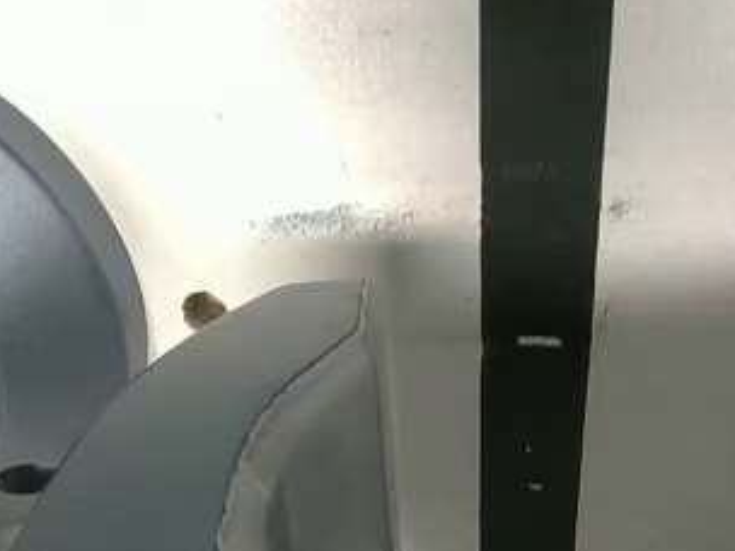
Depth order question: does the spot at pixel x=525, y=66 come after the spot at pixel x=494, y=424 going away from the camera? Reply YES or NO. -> NO
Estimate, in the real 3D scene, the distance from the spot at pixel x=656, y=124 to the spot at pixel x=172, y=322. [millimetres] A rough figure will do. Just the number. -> 94
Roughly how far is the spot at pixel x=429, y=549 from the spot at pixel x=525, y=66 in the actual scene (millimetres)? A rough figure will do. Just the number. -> 104
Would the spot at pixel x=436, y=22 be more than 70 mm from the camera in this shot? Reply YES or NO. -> YES
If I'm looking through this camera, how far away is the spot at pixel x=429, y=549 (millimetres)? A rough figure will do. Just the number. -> 200
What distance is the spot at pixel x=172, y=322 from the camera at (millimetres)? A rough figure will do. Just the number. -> 182
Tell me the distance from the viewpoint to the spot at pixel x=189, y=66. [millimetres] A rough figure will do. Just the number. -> 159
